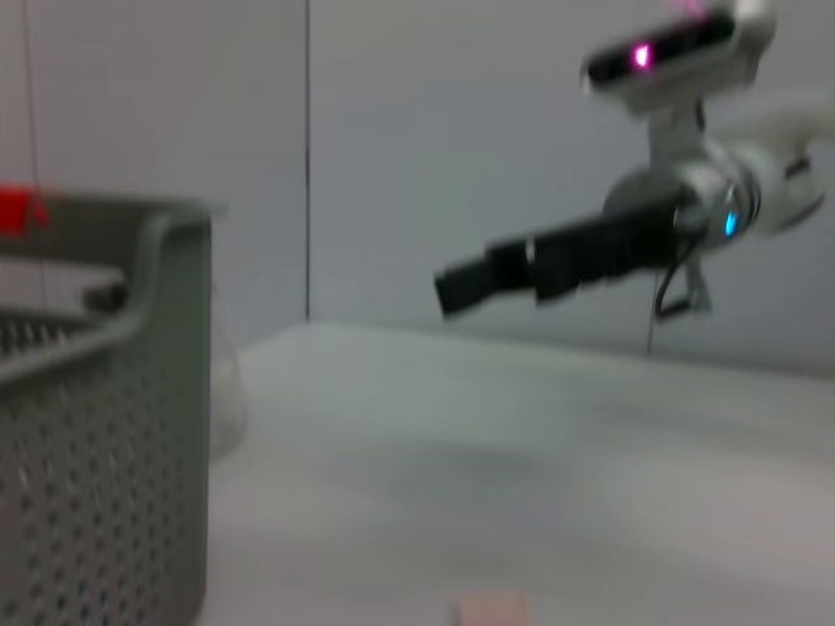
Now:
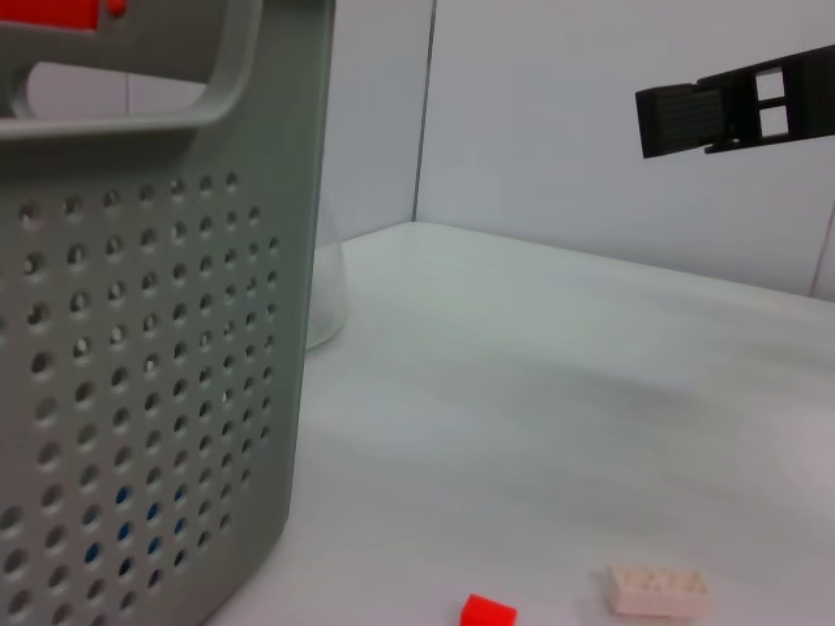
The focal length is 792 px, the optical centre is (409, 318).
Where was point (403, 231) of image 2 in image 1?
[298, 330]
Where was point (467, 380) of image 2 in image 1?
[351, 464]
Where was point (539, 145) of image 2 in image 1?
[408, 247]
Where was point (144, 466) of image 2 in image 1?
[95, 567]
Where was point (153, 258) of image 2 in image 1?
[94, 427]
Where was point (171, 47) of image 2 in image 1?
[87, 248]
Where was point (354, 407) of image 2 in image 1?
[256, 500]
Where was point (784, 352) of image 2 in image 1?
[611, 409]
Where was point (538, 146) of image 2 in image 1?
[407, 248]
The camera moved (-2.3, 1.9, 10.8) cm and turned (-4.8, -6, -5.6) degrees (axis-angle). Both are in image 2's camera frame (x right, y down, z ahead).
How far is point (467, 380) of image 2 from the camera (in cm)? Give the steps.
In image 1: (351, 464)
Lens distortion: small
Corrected for the turn = (351, 464) rotated by (4.8, 6, 5.6) degrees = (424, 394)
Disparity in x = 424 - 467 = -43 px
Pixels from centre = 424 - 409 = 15 px
Depth = (focal length · move right - pixels from centre · move ahead) / disparity = (792 · (-2.3) - 15 · 10.8) / (-43) = (-1821.6 - 162) / (-43) = -1983.6 / (-43) = 46.1 cm
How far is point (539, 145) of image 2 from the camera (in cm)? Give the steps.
In image 1: (408, 247)
Lens distortion: small
Corrected for the turn = (408, 247) rotated by (4.8, 6, 5.6) degrees = (502, 183)
Disparity in y = 183 - 145 = 38 px
Pixels from centre = 183 - 318 = -135 px
Depth = (focal length · move down - pixels from centre · move ahead) / disparity = (792 · 1.9 - (-135) · 10.8) / 38 = (1504.8 - (-1458)) / 38 = 2962.8 / 38 = 78.0 cm
